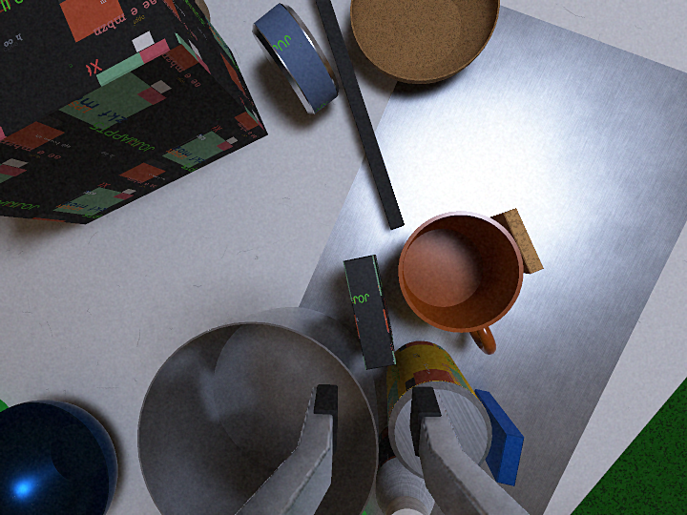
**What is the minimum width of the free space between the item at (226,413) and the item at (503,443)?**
3.4 in

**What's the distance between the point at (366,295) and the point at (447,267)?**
5.1 in

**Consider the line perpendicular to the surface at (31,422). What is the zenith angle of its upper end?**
41 deg

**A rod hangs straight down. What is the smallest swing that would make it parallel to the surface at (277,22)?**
73 deg

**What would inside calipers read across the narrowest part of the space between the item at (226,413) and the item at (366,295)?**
0.3 in

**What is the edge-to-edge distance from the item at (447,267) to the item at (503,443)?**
1.8 in

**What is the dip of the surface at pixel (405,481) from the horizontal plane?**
70 deg

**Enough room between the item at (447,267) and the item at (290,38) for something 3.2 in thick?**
yes

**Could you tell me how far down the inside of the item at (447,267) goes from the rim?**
3.1 in

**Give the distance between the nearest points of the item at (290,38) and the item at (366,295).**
5.3 in

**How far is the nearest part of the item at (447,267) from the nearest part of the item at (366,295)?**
0.6 in

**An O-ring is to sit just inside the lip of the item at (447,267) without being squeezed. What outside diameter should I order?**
3.3 in

